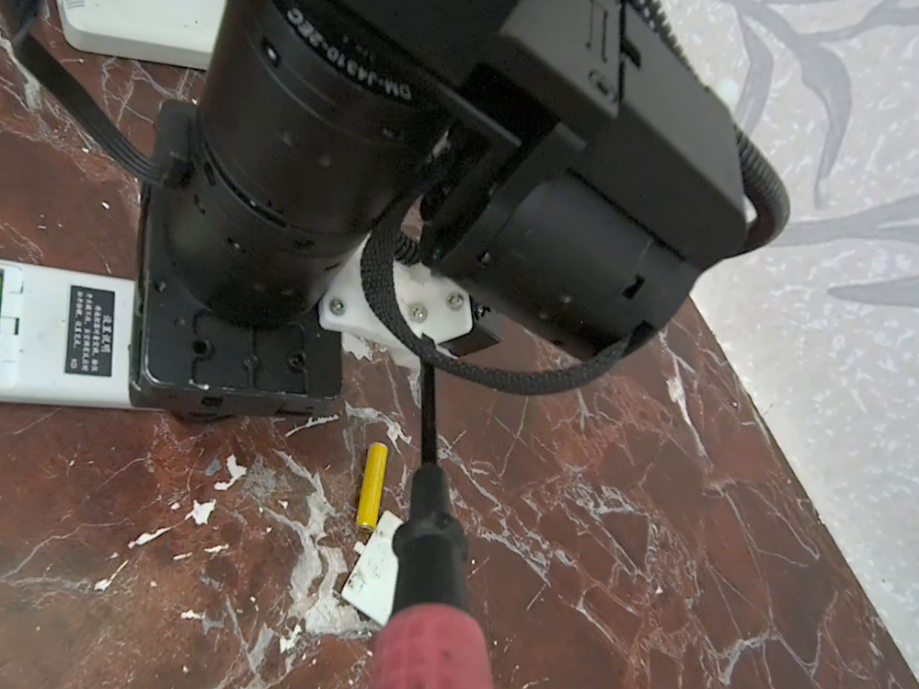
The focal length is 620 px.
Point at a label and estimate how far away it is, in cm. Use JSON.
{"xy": [92, 302], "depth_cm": 26.7}
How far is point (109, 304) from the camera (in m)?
0.27
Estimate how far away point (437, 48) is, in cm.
10.5
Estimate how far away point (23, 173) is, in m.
0.29
